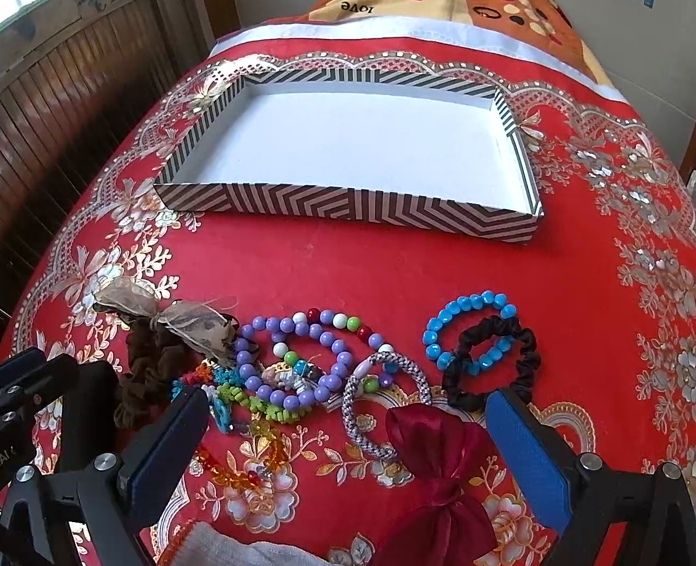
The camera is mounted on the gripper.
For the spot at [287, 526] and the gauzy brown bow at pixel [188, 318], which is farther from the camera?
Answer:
gauzy brown bow at pixel [188, 318]
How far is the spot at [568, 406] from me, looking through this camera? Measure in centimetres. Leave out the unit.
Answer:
17.7
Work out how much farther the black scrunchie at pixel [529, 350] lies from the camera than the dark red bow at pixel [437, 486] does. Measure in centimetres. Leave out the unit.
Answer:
4.0
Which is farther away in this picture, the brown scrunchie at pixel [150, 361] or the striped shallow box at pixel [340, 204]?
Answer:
striped shallow box
